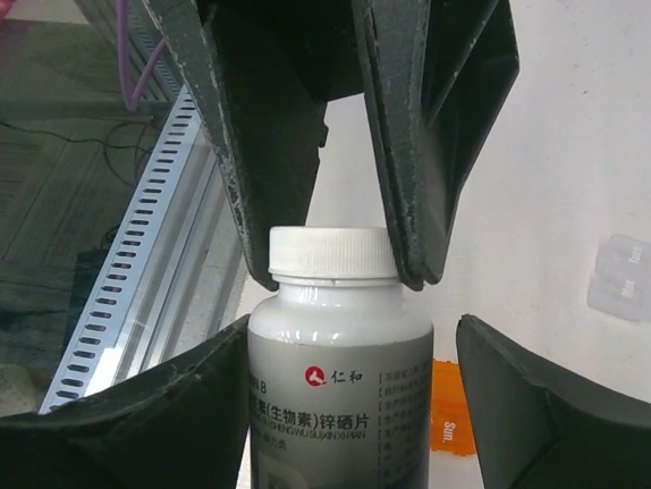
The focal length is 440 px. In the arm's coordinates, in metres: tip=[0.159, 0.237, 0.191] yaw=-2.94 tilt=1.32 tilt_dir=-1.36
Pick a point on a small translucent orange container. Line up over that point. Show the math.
Small translucent orange container: pixel (451, 435)
Spot straight below the gripper: (360, 325)
Error right in the picture ≈ 0.048 m
Error up in the picture ≈ -0.023 m
Picture right, in the arm's axes = (cos(yaw), sin(yaw)) = (cos(-2.94), sin(-2.94)) = (-0.980, -0.200)
Picture up, in the arm's axes = (-sin(yaw), cos(yaw)) = (0.200, -0.980)
Move = error right * picture right + error up * picture up = 0.048 * (-0.980, -0.200) + (-0.023) * (0.200, -0.980) = (-0.052, 0.013) m
Target = tip + move = (0.159, 0.237) + (-0.052, 0.013) = (0.107, 0.250) m
Distance to move = sqrt((-0.052)^2 + 0.013^2) = 0.054 m
Already lined up (within 0.02 m)? 0.054 >= 0.02, so no
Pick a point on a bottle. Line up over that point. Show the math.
Bottle: pixel (341, 352)
Spot straight below the gripper: (360, 325)
Error right in the picture ≈ 0.000 m
Error up in the picture ≈ -0.022 m
Picture right, in the arm's axes = (cos(yaw), sin(yaw)) = (cos(-2.94), sin(-2.94)) = (-0.980, -0.200)
Picture up, in the arm's axes = (-sin(yaw), cos(yaw)) = (0.200, -0.980)
Move = error right * picture right + error up * picture up = 0.000 * (-0.980, -0.200) + (-0.022) * (0.200, -0.980) = (-0.004, 0.022) m
Target = tip + move = (0.159, 0.237) + (-0.004, 0.022) = (0.155, 0.259) m
Distance to move = sqrt((-0.004)^2 + 0.022^2) = 0.022 m
Already lined up (within 0.02 m)? 0.022 >= 0.02, so no
